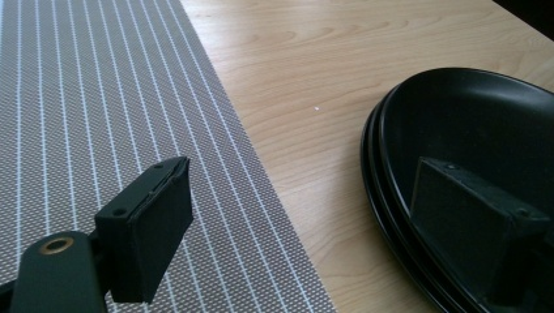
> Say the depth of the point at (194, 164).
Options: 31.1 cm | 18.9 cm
18.9 cm
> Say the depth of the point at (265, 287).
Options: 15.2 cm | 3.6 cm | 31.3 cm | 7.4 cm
15.2 cm
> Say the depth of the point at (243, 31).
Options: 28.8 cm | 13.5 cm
28.8 cm
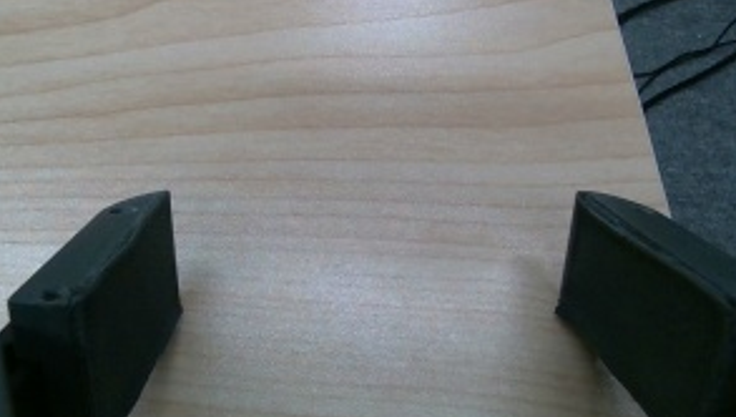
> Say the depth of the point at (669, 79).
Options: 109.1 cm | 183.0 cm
109.1 cm
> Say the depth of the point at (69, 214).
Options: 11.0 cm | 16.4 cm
11.0 cm
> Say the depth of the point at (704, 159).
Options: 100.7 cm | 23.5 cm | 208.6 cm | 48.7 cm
100.7 cm
